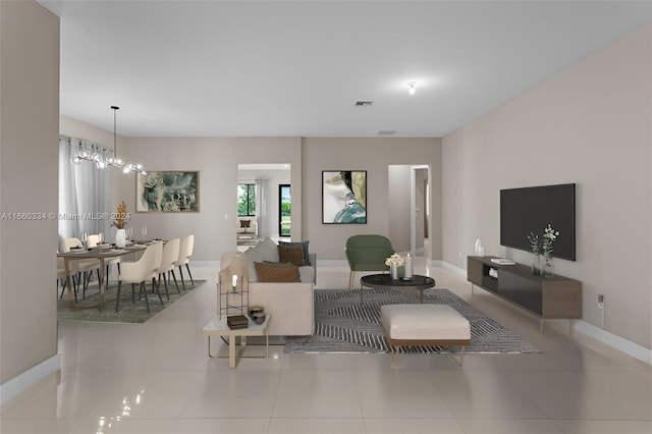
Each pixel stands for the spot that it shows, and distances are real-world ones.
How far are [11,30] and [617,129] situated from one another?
5171mm

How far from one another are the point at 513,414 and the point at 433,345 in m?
1.07

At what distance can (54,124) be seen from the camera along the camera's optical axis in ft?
11.5

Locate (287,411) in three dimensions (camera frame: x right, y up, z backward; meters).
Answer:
(-0.25, -1.29, -2.75)

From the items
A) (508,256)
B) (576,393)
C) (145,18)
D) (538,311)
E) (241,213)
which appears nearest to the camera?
(576,393)

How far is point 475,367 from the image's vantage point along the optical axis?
3.52m

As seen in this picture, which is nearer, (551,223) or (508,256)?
(551,223)

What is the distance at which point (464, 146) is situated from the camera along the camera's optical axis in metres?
8.09

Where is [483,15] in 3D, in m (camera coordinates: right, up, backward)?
(1.36, 1.73, -3.57)

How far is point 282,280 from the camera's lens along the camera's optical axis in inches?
163

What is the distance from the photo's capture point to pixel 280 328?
13.3ft

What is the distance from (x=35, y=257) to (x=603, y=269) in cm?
514

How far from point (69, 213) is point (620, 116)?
802cm

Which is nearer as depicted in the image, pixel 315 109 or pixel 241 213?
pixel 315 109

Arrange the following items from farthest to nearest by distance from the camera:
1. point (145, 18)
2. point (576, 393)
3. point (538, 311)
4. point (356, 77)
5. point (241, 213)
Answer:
point (241, 213)
point (356, 77)
point (538, 311)
point (145, 18)
point (576, 393)

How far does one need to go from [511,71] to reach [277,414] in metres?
4.57

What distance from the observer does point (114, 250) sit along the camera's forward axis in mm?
5906

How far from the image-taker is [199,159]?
928cm

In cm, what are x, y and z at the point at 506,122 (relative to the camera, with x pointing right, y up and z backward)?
(273, 142, -627)

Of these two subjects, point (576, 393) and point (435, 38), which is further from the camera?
point (435, 38)

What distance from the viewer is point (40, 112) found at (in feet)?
10.9

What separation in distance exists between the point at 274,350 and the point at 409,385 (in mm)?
1367

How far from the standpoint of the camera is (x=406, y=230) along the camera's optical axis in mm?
12203
